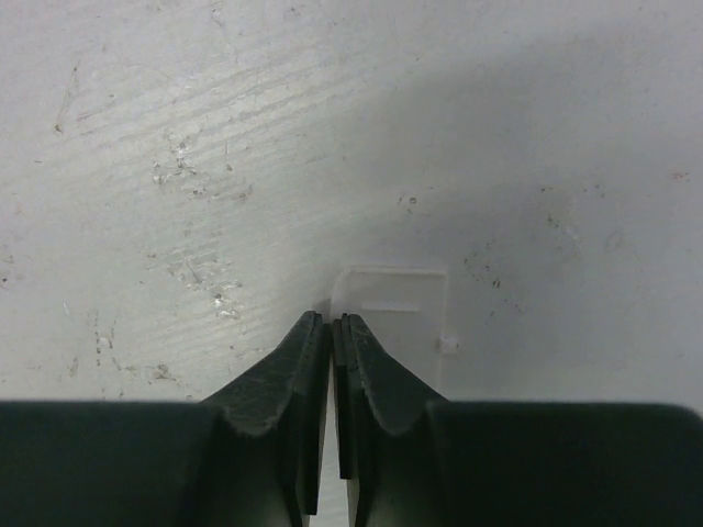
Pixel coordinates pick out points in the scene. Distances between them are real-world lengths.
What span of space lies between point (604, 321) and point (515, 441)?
5.41 inches

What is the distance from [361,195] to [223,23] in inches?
2.40

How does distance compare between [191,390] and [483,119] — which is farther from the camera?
[191,390]

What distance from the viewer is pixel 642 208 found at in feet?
0.465

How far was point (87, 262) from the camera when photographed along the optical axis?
147 millimetres

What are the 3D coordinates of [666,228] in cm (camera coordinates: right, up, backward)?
(9.4, 1.0, -14.3)

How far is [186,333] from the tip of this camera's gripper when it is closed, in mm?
47

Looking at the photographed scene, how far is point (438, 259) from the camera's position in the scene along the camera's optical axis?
0.481ft

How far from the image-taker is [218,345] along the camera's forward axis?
155 mm

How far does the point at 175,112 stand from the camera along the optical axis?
135 mm

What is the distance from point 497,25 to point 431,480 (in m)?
0.127

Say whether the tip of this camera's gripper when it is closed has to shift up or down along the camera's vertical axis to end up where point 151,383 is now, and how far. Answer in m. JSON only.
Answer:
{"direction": "down", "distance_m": 0.023}

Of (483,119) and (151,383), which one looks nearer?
(483,119)

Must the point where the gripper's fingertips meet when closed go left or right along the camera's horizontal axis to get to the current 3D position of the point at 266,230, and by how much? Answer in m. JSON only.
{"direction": "left", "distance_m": 0.019}

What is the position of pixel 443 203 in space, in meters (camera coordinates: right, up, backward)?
(0.027, 0.018, -0.142)

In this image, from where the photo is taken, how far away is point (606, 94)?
133mm

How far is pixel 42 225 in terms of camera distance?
0.144 metres

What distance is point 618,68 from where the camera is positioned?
131 mm

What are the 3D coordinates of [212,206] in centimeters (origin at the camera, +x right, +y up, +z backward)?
(-4.2, 1.7, -14.2)

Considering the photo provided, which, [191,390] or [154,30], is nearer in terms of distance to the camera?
[154,30]

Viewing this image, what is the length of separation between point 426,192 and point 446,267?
0.024m

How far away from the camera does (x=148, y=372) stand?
6.21 inches

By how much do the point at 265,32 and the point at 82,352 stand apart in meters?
0.117

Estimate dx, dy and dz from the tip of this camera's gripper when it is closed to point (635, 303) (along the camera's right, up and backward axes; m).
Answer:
(0.095, 0.005, -0.001)

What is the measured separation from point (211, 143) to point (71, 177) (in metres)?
0.044
